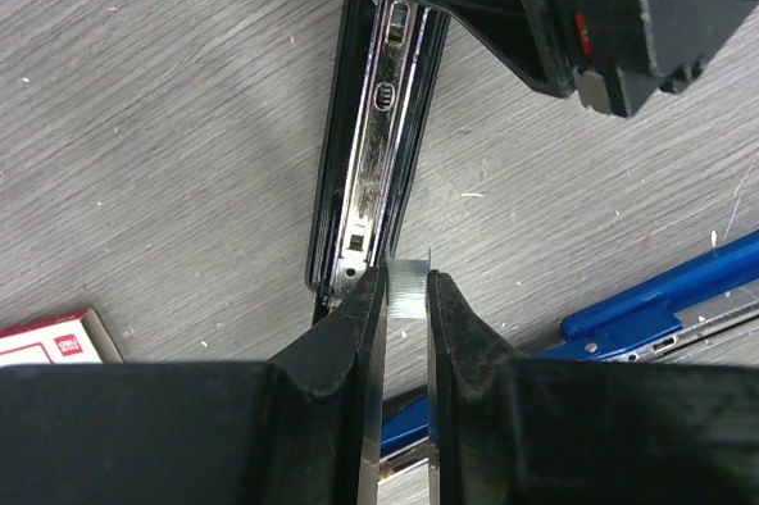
### Does the red label at pixel (67, 342) appear on the left or right relative to the tool tip?
left

### Given the gripper's current pointing direction, how far ahead of the fingertips is the red label at pixel (67, 342)?
approximately 1.5 cm

